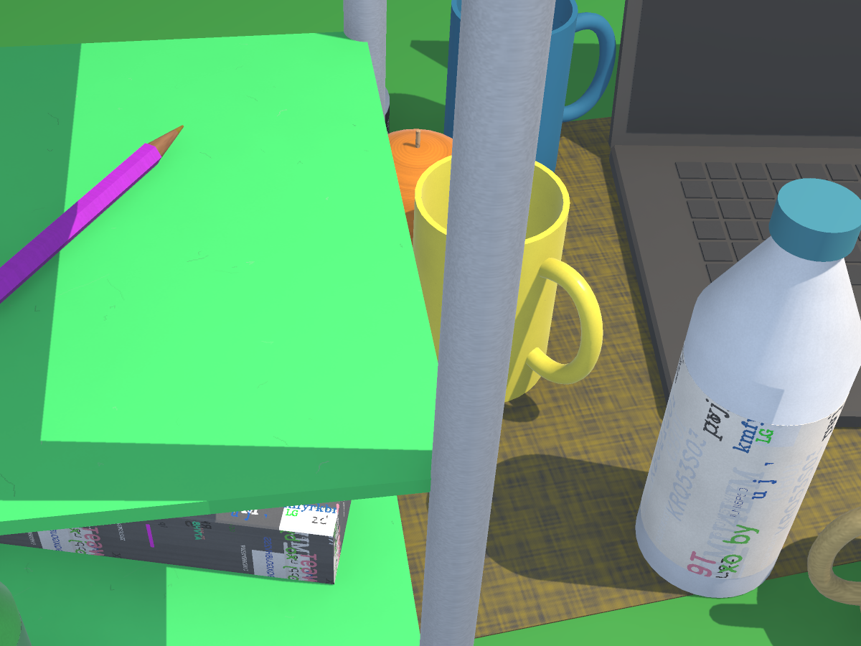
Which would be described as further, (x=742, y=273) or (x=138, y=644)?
(x=138, y=644)

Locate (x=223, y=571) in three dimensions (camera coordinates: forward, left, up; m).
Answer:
(0.511, 0.090, -0.108)

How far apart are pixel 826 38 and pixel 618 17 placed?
204 mm

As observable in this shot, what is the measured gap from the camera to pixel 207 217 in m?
0.42

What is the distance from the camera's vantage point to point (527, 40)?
0.766 ft

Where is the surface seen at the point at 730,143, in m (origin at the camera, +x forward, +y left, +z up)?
(0.742, -0.189, 0.113)

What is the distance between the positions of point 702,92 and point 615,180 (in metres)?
0.08

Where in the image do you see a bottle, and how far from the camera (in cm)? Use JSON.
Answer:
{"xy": [755, 398], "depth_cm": 43.1}

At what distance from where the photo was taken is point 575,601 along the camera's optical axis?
515 millimetres

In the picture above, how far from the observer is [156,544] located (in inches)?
19.76

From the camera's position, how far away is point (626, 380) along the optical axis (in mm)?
611

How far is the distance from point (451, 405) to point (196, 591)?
0.24 m

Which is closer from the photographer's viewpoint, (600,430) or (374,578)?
(374,578)

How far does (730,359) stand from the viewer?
1.409 ft

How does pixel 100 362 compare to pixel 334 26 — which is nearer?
pixel 100 362

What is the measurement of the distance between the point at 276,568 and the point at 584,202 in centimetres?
32.0

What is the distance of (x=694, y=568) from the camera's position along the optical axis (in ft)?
1.67

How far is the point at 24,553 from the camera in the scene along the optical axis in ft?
1.68
